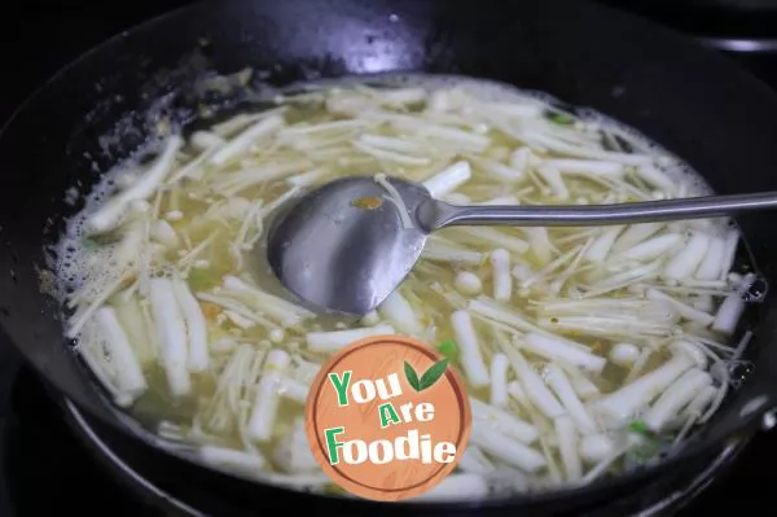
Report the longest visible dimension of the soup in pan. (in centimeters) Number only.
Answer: 26.5
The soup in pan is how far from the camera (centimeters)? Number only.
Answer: 52.8
